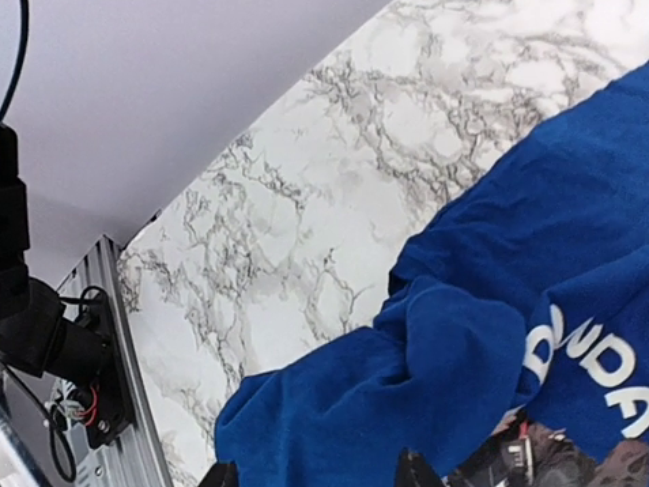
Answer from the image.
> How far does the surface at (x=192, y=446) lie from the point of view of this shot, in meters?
roughly 0.35m
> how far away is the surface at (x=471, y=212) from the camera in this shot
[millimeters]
roughly 318mm
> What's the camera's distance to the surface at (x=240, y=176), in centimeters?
roughly 51cm
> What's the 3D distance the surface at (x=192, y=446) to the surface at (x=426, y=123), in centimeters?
roughly 34cm
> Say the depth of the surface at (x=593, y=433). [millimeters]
roughly 210mm
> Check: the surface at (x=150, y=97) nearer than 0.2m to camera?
nope
